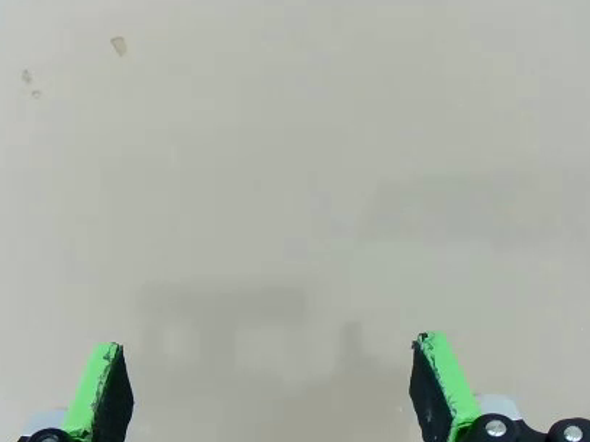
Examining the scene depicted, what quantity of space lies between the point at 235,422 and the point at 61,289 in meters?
0.114

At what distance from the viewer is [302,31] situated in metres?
0.263

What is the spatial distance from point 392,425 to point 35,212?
217 millimetres

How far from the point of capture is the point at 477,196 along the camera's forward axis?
0.818 feet

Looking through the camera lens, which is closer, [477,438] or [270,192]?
[477,438]

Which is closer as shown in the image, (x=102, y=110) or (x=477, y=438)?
(x=477, y=438)

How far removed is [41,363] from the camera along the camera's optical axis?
25.4 centimetres

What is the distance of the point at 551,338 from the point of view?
24.1 cm

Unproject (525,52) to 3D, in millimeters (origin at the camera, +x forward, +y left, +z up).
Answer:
(254, -124, 90)

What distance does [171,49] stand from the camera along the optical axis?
0.873 ft

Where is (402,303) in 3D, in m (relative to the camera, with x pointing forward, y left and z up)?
(0.247, -0.052, -0.040)

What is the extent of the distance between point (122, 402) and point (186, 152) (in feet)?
0.509

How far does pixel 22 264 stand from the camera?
0.853 feet

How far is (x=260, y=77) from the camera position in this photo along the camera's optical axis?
0.261 meters

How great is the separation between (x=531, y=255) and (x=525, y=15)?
0.432ft

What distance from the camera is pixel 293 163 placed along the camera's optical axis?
0.256 metres

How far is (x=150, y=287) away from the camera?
0.255 metres

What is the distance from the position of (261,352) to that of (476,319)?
0.106 metres

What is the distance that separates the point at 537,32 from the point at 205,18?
18.2 centimetres

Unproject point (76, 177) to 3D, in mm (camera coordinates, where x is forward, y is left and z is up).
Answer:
(263, 116, 23)
